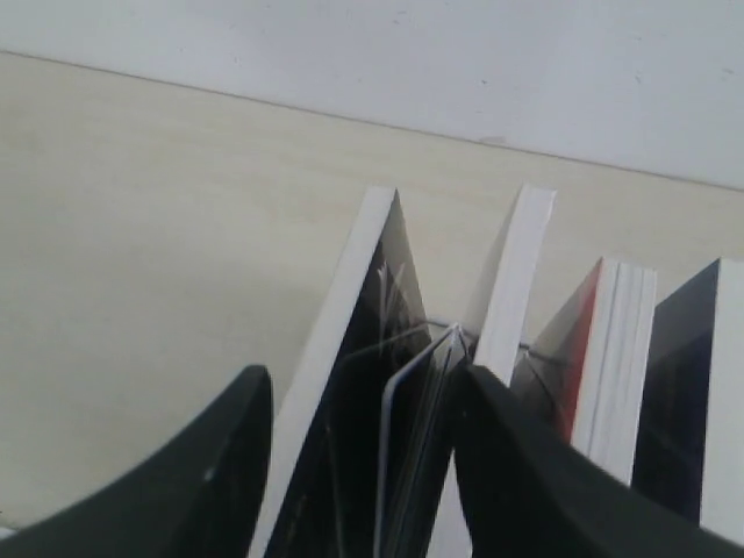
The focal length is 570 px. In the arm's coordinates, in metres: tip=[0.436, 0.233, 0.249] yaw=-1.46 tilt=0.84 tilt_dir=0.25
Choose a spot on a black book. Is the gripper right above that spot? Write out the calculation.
Black book: at (349, 441)
Where the gripper would land: (424, 498)
Error right in the picture ≈ -0.018 m
Error up in the picture ≈ 0.007 m
Picture right, in the arm's axes = (cos(yaw), sin(yaw)) = (cos(-1.46), sin(-1.46)) = (0.111, -0.994)
Picture up, in the arm's axes = (-sin(yaw), cos(yaw)) = (0.994, 0.111)
Move = error right · picture right + error up · picture up = -0.018 · (0.111, -0.994) + 0.007 · (0.994, 0.111) = (0.005, 0.019) m
Target = tip + move = (0.436, 0.233) + (0.005, 0.019) = (0.441, 0.252) m
Length of the move = √(0.005² + 0.019²) = 0.01965 m
Lined up (within 0.02 m)? 0.01965 < 0.02, so yes
